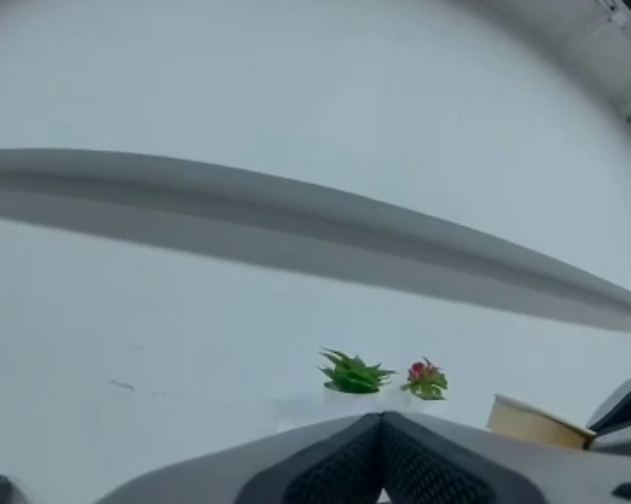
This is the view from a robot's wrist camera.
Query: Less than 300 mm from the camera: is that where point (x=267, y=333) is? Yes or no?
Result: no
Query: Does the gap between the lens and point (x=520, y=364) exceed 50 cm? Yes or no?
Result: yes
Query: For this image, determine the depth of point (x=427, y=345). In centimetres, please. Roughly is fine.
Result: 63
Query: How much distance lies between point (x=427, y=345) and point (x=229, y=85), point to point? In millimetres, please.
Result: 838
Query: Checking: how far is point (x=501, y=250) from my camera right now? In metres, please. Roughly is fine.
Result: 0.63
